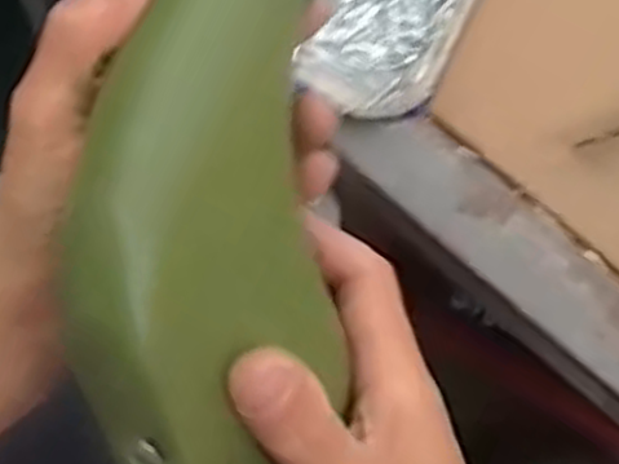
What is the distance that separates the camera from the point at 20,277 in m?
0.286

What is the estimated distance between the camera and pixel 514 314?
429 millimetres

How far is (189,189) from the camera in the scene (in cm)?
26.5

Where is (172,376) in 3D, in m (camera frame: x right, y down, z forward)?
(-0.038, 0.038, 0.260)

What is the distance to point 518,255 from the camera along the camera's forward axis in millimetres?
424

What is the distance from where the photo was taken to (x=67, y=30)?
0.881 feet

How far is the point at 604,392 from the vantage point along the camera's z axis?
42.2 centimetres

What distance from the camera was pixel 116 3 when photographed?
0.267 metres

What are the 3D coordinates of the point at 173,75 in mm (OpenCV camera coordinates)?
(-39, -45, 260)

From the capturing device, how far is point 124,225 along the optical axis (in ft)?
0.812

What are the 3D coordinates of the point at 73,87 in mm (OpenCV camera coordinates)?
(-72, -44, 275)

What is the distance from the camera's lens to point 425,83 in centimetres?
41.1
